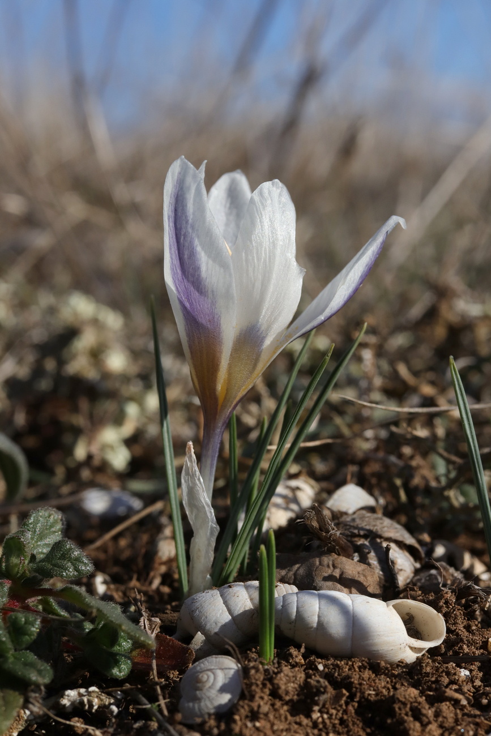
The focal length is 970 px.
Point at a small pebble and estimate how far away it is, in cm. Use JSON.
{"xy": [110, 503], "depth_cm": 18.1}
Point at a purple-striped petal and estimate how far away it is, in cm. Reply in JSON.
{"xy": [199, 281], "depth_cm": 11.7}
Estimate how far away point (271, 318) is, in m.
0.120
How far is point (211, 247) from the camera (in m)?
0.116
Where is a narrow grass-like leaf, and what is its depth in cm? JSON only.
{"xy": [170, 459], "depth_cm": 13.1}
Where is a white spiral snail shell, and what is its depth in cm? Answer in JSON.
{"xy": [314, 621], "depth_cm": 11.4}
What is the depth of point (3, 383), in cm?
21.9
